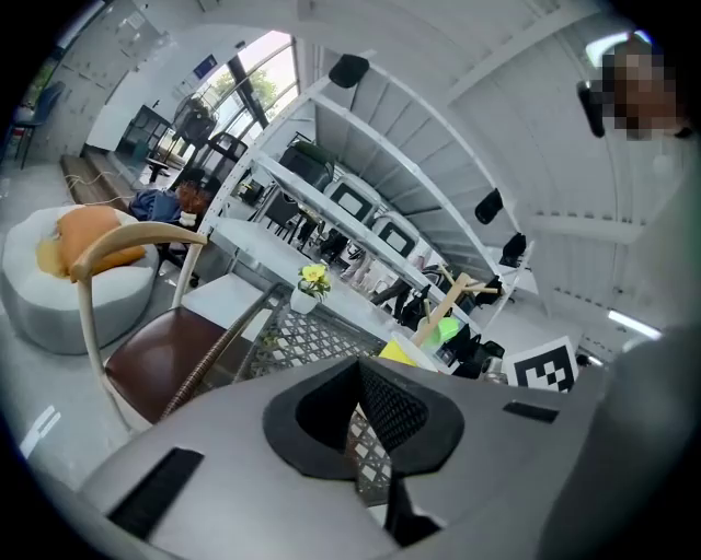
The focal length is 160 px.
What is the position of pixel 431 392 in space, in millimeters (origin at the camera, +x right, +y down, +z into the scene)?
(34, 51, 61)

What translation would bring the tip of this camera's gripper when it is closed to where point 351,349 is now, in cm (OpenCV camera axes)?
(-2.0, 18.1, 39.7)

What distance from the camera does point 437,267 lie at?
1.201 m

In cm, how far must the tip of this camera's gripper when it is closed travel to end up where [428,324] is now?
24.8

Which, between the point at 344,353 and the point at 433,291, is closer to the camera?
the point at 344,353

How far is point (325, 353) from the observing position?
0.404m

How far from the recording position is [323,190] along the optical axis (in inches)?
34.41

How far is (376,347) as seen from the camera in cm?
63.5

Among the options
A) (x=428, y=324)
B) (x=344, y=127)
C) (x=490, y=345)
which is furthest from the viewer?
(x=490, y=345)

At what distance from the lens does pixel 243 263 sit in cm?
125.3

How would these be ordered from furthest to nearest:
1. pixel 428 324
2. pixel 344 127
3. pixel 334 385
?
1. pixel 344 127
2. pixel 428 324
3. pixel 334 385

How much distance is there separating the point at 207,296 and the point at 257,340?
2.836 feet

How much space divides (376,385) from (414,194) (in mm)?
1133

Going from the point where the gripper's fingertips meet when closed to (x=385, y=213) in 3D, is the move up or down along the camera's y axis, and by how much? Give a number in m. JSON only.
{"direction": "up", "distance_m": 0.434}

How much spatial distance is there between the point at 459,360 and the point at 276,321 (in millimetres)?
1412

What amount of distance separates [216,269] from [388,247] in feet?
4.660

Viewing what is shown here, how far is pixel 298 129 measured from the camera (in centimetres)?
436.1

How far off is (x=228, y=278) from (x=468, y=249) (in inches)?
73.05

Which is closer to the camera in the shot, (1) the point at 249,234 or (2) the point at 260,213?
(1) the point at 249,234

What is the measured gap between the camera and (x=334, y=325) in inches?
23.17

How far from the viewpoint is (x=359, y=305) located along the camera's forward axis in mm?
1110

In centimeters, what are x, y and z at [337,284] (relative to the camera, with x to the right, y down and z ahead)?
(-12.5, 5.7, 121.0)

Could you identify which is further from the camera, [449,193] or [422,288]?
[449,193]

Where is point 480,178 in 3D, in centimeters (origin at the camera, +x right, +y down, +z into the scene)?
(86.0, -67.7, 87.0)

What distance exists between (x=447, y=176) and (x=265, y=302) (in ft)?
4.870

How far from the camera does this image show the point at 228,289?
101.1 centimetres

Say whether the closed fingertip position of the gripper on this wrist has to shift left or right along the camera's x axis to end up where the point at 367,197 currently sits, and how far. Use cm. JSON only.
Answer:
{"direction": "right", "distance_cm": 6.3}
